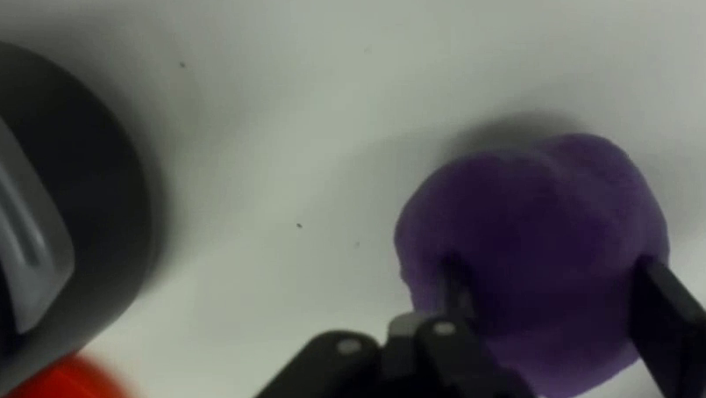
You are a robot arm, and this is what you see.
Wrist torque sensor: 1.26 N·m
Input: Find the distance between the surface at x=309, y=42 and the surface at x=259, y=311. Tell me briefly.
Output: Roughly 3.9 in.
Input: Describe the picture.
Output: A black gripper has its fingers around a soft purple object above a white surface, with a dark rounded item with a grey part at the left and something red at the bottom left.
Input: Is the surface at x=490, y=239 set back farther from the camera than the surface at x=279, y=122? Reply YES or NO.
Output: NO
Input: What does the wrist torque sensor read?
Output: The wrist torque sensor reads 1.26 N·m.
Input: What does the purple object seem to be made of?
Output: Soft, plush-like fabric
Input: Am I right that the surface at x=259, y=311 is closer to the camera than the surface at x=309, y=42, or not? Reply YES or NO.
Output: NO
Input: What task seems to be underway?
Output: The gripper seems to be grasping or releasing a soft purple object over a white surface.
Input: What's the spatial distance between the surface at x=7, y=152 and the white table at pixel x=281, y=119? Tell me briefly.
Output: About 3.3 in, straight-line.
